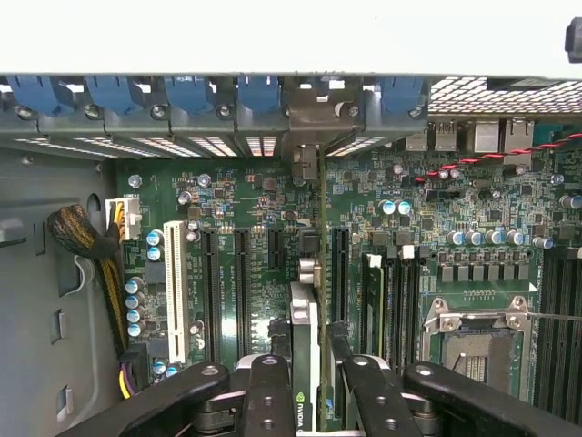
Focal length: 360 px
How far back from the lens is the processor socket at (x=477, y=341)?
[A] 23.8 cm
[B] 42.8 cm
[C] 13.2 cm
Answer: A
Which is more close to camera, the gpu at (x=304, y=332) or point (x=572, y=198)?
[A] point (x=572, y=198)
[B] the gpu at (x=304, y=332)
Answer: B
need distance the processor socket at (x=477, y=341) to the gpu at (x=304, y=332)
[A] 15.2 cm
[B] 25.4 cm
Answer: A
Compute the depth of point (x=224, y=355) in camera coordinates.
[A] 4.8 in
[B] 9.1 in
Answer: B
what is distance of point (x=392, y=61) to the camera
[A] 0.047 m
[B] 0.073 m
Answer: B
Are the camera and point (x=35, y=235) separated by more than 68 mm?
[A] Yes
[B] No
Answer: A
